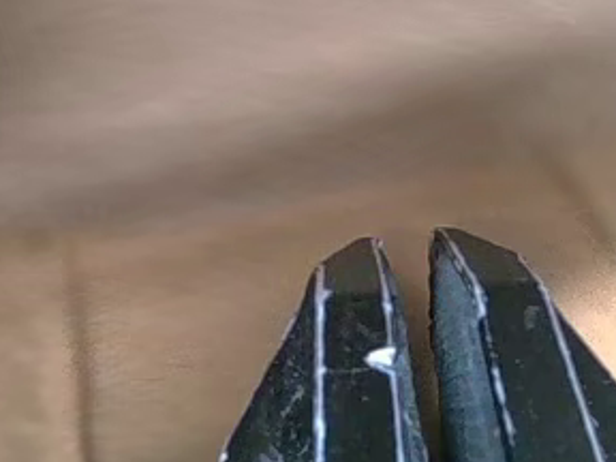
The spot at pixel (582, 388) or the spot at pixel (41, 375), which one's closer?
The spot at pixel (582, 388).
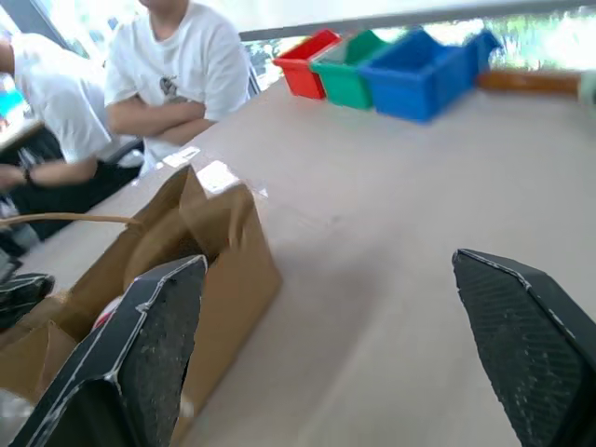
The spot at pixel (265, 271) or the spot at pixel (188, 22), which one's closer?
The spot at pixel (265, 271).
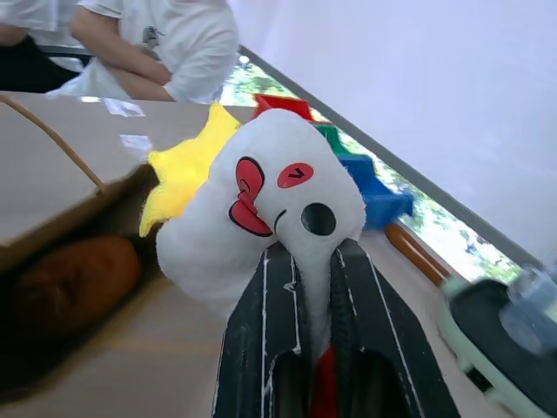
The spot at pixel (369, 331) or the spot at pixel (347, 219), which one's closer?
The spot at pixel (369, 331).
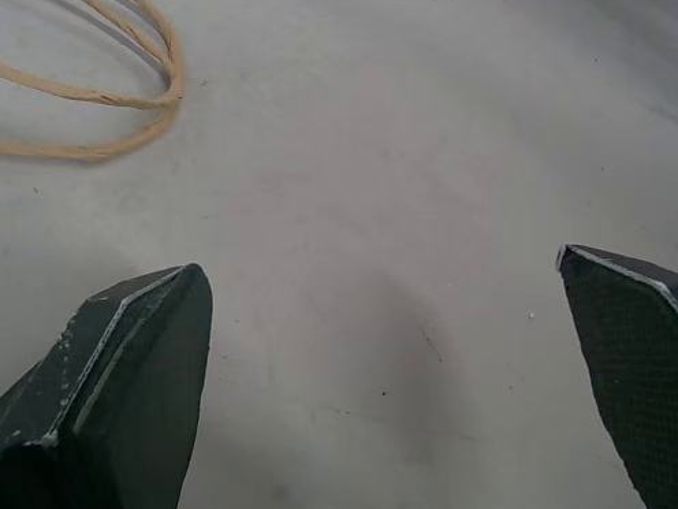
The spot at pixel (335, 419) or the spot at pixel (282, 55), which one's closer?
The spot at pixel (335, 419).
